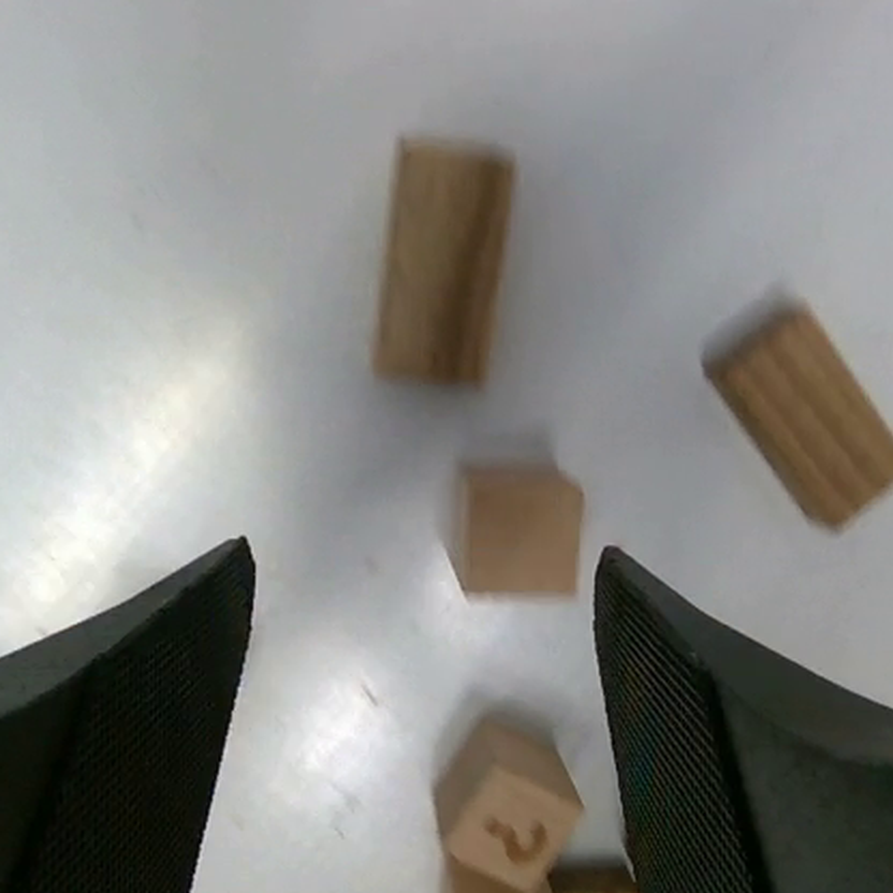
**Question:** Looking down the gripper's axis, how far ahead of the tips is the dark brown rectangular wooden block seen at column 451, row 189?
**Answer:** 105 millimetres

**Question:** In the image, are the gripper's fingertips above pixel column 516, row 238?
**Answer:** no

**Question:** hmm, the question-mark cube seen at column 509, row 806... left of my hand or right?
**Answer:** right

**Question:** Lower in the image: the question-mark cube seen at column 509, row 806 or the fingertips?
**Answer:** the question-mark cube seen at column 509, row 806

